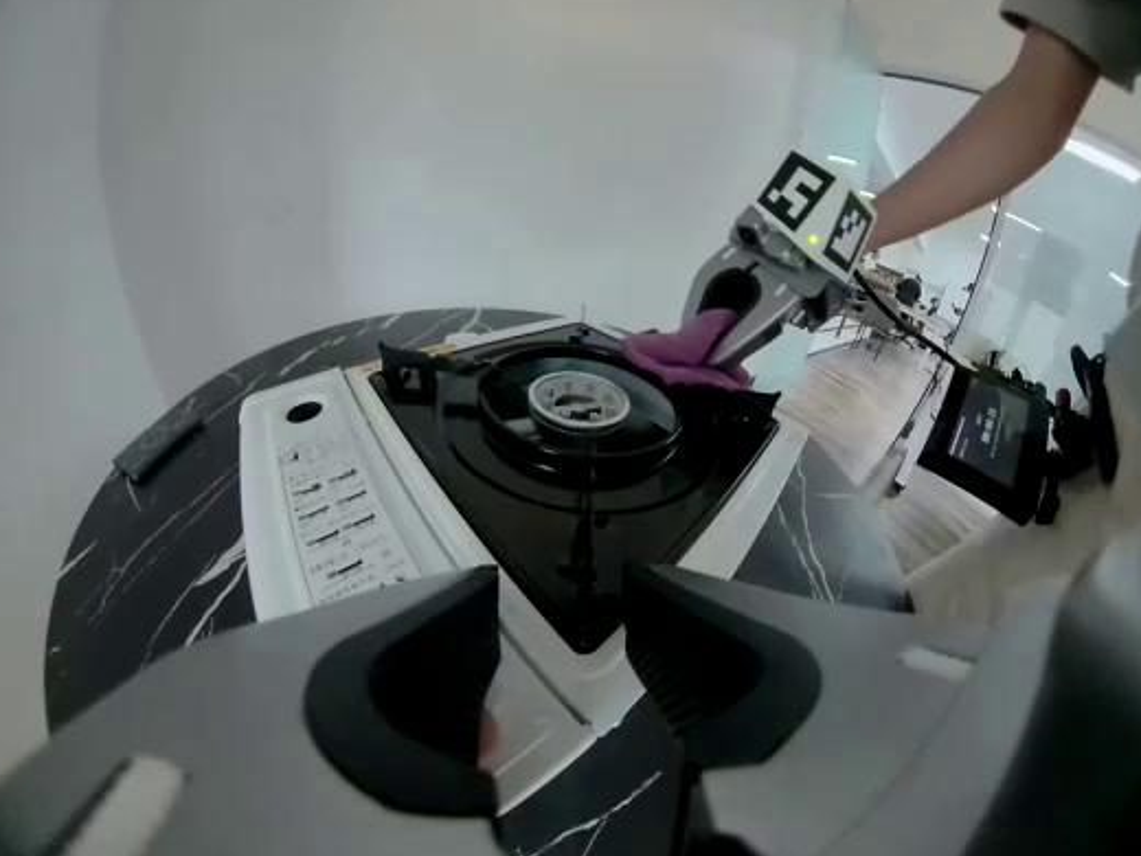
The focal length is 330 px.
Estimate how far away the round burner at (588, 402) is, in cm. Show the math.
Physical span: about 6.6 cm
Edge pixels: (529, 402), (628, 402)
Span in pixels = 628 - 529 = 99 px
Depth = focal length * physical span / span in pixels = 330 * 6.6 / 99 = 22.0 cm
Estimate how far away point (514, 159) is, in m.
0.667
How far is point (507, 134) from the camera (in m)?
0.627
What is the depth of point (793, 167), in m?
0.187
